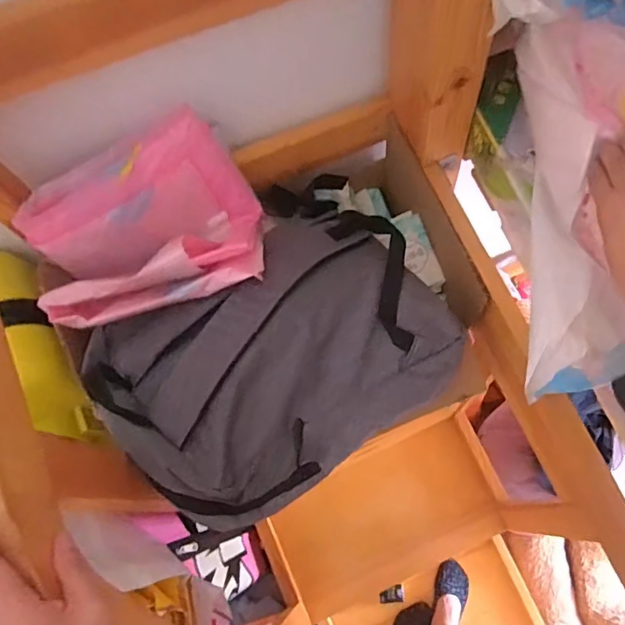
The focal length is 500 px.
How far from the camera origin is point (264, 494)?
572mm

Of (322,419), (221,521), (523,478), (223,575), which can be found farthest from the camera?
(523,478)

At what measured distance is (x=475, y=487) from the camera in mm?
1165

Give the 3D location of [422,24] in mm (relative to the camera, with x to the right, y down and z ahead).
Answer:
(124, -306, 587)

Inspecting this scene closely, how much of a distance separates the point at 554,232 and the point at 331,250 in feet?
0.875

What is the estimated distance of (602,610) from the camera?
1.117m

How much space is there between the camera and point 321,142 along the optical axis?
785 millimetres

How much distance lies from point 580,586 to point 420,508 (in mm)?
515

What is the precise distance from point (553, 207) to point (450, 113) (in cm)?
18.4

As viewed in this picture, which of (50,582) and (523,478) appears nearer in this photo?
(50,582)

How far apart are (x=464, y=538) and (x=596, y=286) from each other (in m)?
0.868

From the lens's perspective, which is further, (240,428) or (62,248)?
(62,248)

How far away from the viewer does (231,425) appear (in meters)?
0.579

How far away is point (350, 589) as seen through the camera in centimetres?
113.2

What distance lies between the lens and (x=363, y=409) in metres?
0.613

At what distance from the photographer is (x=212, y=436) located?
0.569 m

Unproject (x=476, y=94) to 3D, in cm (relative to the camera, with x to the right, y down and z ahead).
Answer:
(20.9, -26.5, 65.1)

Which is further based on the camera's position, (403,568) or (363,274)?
(403,568)

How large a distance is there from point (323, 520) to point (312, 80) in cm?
88.3

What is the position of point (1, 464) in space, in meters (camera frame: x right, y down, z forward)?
(-0.214, 0.109, 0.368)

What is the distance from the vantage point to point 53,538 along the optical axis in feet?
1.186

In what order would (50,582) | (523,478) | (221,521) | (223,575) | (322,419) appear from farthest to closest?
(523,478) > (223,575) > (322,419) > (221,521) > (50,582)

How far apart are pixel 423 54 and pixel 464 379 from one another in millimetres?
427
